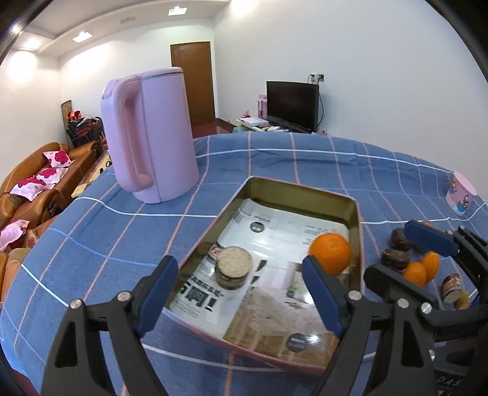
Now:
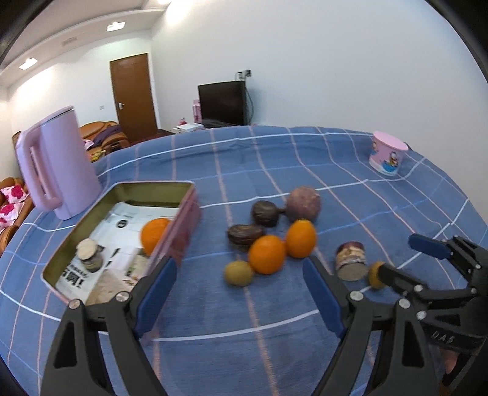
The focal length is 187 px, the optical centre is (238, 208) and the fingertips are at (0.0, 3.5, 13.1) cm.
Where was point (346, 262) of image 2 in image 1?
[454, 289]
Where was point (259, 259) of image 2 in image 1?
[414, 282]
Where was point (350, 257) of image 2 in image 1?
[456, 285]
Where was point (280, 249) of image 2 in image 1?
[424, 275]
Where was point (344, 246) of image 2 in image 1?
[451, 276]
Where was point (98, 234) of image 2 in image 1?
[228, 236]
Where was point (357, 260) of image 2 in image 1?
[459, 288]
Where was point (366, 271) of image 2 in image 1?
[458, 297]
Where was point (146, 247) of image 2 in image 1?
[327, 264]
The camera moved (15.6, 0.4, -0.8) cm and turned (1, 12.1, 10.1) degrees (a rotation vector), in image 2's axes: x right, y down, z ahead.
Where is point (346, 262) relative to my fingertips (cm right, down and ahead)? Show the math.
Same point in image 1: (454, 289)
Lens distortion: too large to triangulate
Depth ~ 15.0 cm
Right of the camera ~ 10.3 cm
Down from the camera ~ 5.2 cm
From the fingertips = (right, down, depth) - fingertips = (10.3, 5.2, 15.0) - (0.0, 3.5, 13.1) = (10.3, 1.7, 1.9) cm
Between the fingers? no
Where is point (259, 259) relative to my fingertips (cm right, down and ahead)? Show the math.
Same point in image 1: (414, 282)
Lens distortion: too large to triangulate
Depth ~ 16.8 cm
Right of the camera = (x - centre x) * depth / focal length = (259 - 238) * 16.8 / 187 = 1.9 cm
Down from the camera = (y - centre y) * depth / focal length = (259 - 208) * 16.8 / 187 = 4.6 cm
From the fingertips = (right, down, depth) - fingertips = (1.9, 4.6, 16.8) - (0.0, 3.5, 13.1) = (1.9, 1.1, 3.7) cm
Between the fingers? no
